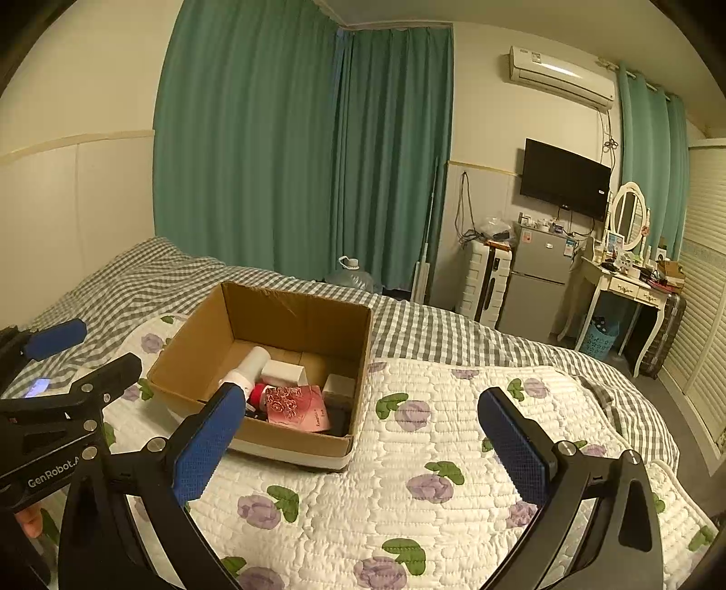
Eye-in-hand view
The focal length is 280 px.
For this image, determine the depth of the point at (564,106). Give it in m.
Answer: It's about 1.261 m away.
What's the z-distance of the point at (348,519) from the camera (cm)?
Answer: 21.7 cm from the camera.
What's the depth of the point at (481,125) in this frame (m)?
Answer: I'd estimate 1.611 m.
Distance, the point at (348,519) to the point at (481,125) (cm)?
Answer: Estimated: 224.1 cm.
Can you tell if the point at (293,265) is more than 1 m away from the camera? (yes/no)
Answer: Yes.
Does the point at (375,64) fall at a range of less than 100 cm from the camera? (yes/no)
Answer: No.
